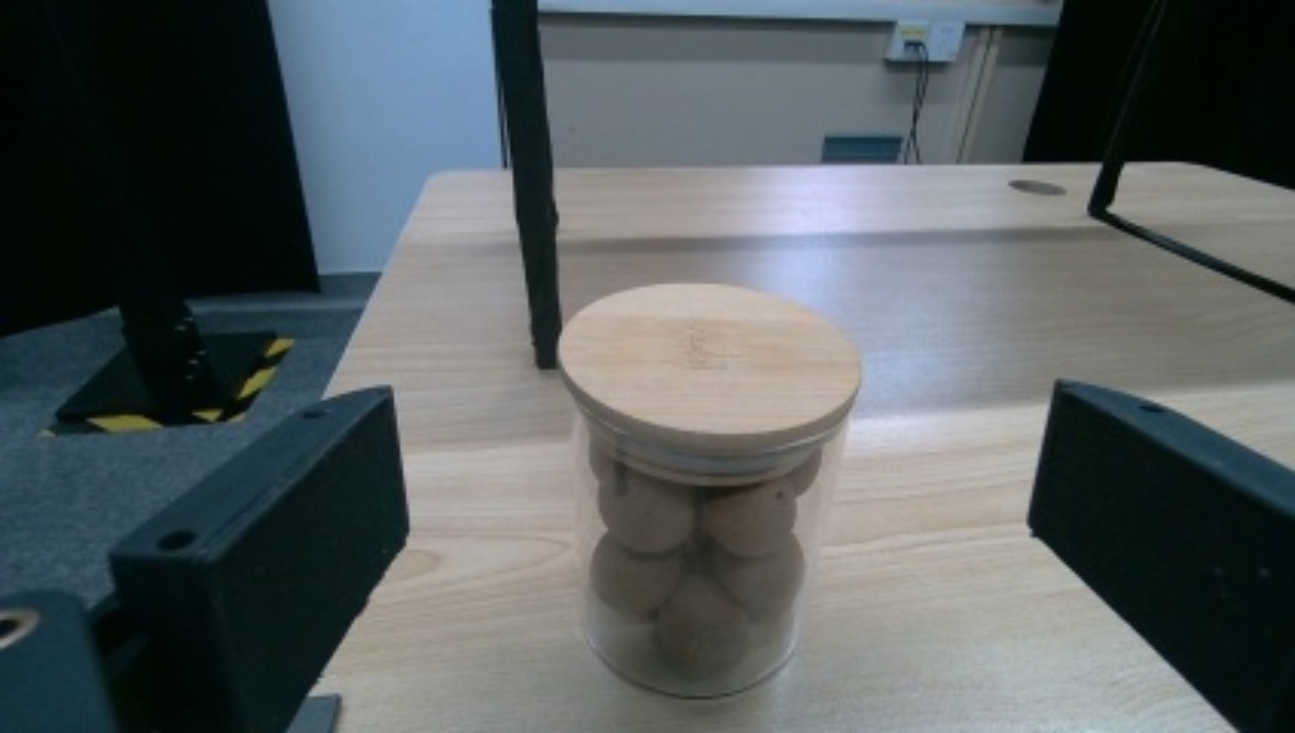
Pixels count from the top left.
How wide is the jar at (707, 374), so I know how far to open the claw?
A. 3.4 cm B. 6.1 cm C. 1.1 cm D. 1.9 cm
B. 6.1 cm
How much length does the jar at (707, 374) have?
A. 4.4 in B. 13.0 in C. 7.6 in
A. 4.4 in
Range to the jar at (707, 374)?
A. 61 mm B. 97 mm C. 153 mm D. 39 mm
C. 153 mm
